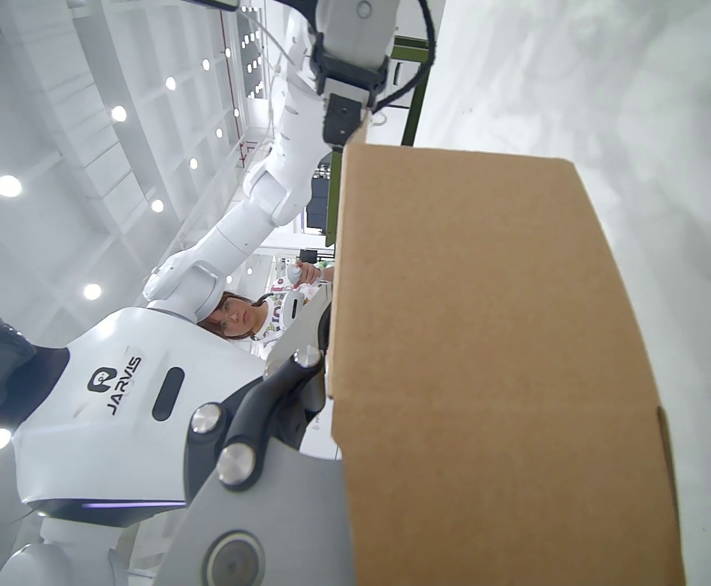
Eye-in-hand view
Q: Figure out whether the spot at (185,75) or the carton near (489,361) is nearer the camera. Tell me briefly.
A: The carton near (489,361) is the nearer one.
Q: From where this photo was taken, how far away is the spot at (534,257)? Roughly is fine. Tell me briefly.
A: Maybe 7 centimeters.
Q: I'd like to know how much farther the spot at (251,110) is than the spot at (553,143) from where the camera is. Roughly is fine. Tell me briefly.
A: 617 centimeters more distance.
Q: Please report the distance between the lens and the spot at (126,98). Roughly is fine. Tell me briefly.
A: About 396 centimeters from the camera.
